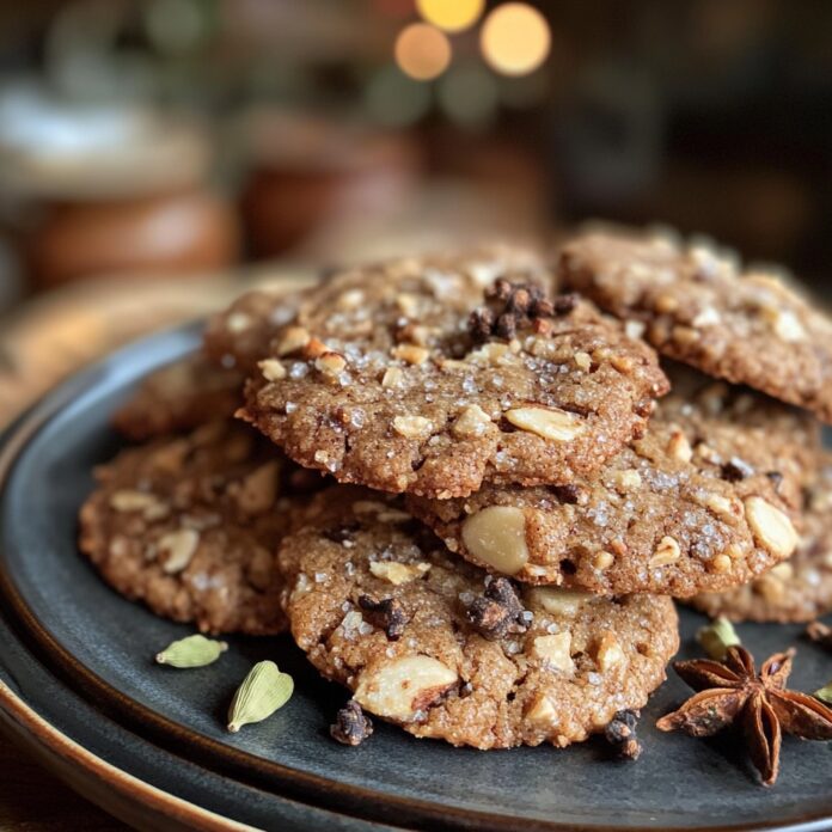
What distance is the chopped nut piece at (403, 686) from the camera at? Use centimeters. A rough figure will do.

The depth is 25 cm.

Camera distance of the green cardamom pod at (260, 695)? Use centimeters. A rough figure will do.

I'd estimate 26 cm.

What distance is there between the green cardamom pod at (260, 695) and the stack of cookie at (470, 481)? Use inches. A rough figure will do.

~2 in

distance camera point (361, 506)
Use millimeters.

Maybe 279 mm.

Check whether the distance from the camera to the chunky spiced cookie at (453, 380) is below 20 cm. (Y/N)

N.

